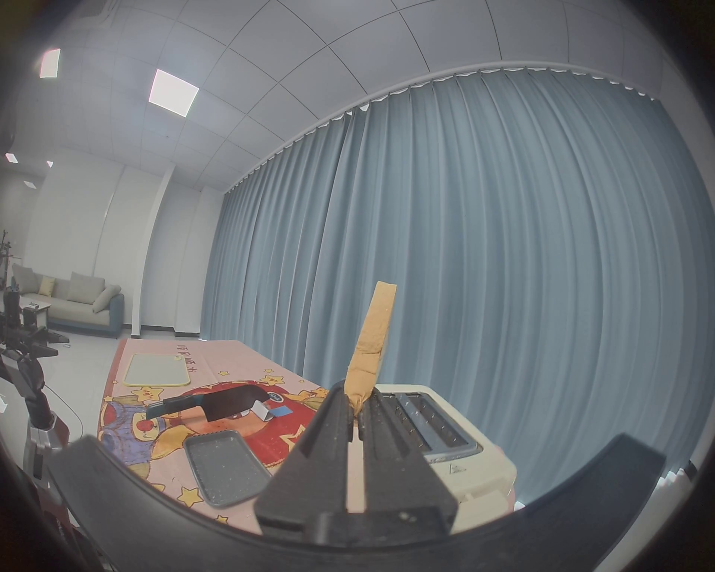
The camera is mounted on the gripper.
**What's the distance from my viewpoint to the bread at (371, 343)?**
Its depth is about 0.089 metres.

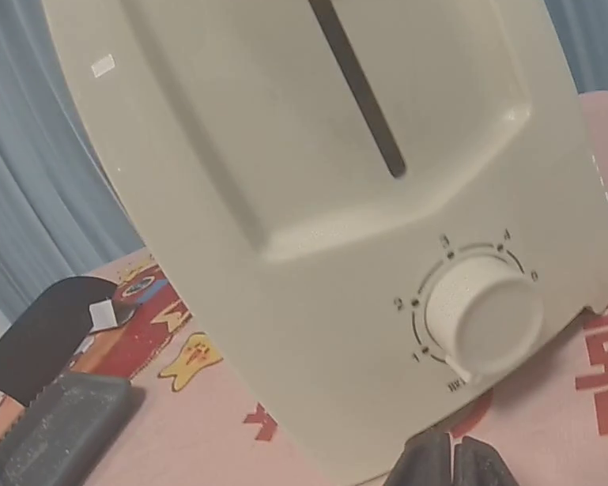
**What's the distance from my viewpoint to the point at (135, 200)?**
Its depth is about 0.091 metres.

